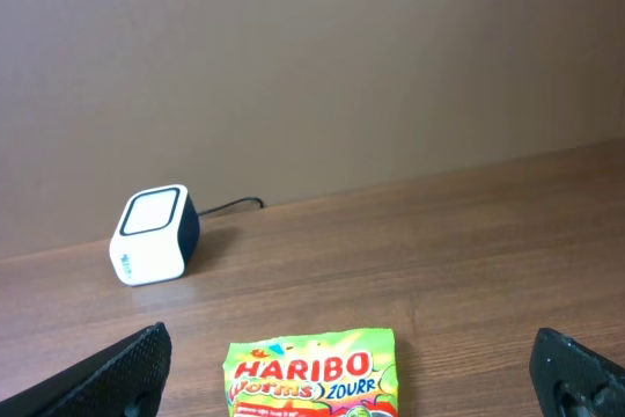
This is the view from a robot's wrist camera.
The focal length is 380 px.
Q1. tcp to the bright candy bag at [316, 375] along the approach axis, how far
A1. About 5.2 in.

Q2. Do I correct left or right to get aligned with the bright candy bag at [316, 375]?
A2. Left.

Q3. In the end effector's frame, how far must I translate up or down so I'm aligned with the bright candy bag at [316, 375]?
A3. 6.3 in down.

